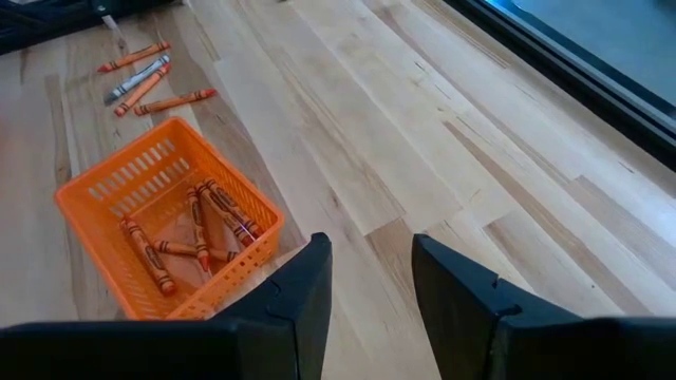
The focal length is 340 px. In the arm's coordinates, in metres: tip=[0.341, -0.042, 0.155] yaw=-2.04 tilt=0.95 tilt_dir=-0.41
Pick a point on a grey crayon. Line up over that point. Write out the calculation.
Grey crayon: at (132, 82)
Where the gripper would land: (377, 343)
Offset right in the picture ≈ -0.276 m
Offset up in the picture ≈ 0.285 m
Picture right, in the arm's axes = (cos(yaw), sin(yaw)) = (cos(-2.04), sin(-2.04)) = (-0.452, -0.892)
Picture up, in the arm's axes = (-sin(yaw), cos(yaw)) = (0.892, -0.452)
Move = offset right · picture right + offset up · picture up = -0.276 · (-0.452, -0.892) + 0.285 · (0.892, -0.452) = (0.379, 0.117) m
Goal = tip + move = (0.341, -0.042) + (0.379, 0.117) = (0.720, 0.075) m
Distance to move = √(0.379² + 0.117²) = 0.397 m
Already lined up (within 0.02 m)? 0.397 ≥ 0.02, so no
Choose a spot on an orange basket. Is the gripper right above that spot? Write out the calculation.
Orange basket: at (134, 186)
Where the gripper would land: (377, 343)
Offset right in the picture ≈ -0.206 m
Offset up in the picture ≈ 0.124 m
Picture right, in the arm's axes = (cos(yaw), sin(yaw)) = (cos(-2.04), sin(-2.04)) = (-0.452, -0.892)
Picture up, in the arm's axes = (-sin(yaw), cos(yaw)) = (0.892, -0.452)
Move = offset right · picture right + offset up · picture up = -0.206 · (-0.452, -0.892) + 0.124 · (0.892, -0.452) = (0.204, 0.128) m
Goal = tip + move = (0.341, -0.042) + (0.204, 0.128) = (0.545, 0.086) m
Distance to move = √(0.204² + 0.128²) = 0.241 m
Lined up (within 0.02 m)? 0.241 ≥ 0.02, so no
